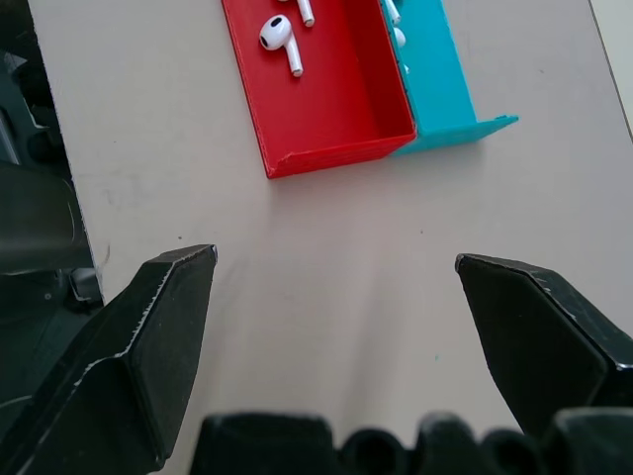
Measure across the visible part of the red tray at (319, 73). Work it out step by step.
True span: about 7.8 cm
Opposite edges: (245, 93), (394, 55)
Apparent span = sqrt((394 - 245)^2 + (93 - 55)^2) = 154 px
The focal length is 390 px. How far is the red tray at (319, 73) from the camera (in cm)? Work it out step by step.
Distance = focal length * true span / apparent span = 390 * 7.8 / 154 = 19.8 cm
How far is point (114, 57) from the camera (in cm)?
18.2
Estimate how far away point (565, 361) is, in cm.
6.5
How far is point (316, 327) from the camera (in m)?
0.189
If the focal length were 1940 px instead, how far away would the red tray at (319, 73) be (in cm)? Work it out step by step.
Distance = focal length * true span / apparent span = 1940 * 7.8 / 154 = 98.3 cm
